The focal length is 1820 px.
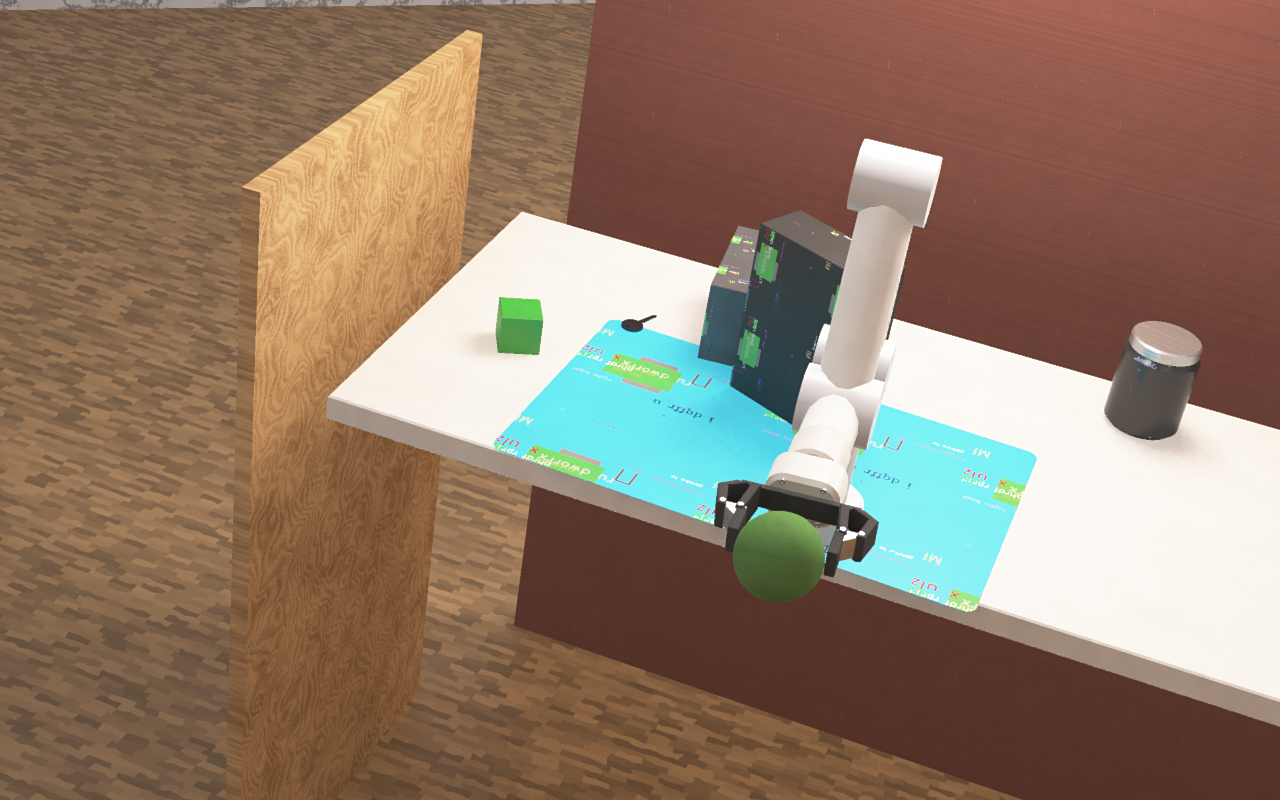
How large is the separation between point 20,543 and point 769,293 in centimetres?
152.2

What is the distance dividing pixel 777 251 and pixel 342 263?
480 mm

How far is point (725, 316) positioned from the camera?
77.81 inches

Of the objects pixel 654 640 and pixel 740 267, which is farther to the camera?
pixel 654 640

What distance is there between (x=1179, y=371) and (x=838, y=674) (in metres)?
0.91

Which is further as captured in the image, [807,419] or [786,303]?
[786,303]

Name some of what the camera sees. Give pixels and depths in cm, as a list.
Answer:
- jar [1153, 380]: 195.3 cm
- key [635, 324]: 204.9 cm

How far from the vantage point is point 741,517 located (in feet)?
4.74

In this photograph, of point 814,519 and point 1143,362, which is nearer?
point 814,519

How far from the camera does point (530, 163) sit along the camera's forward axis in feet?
14.24

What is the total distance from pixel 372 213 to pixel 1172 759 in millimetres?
1382

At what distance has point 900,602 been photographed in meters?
1.73

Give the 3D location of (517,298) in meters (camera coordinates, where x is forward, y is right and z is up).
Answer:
(1.976, -0.133, 0.110)

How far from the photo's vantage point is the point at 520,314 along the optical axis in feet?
6.39

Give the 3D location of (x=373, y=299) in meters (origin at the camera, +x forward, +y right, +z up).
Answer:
(2.096, -0.307, 0.116)

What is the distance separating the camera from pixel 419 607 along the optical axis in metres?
2.60

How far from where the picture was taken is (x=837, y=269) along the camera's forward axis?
5.935ft

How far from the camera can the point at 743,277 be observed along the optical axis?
1.99m
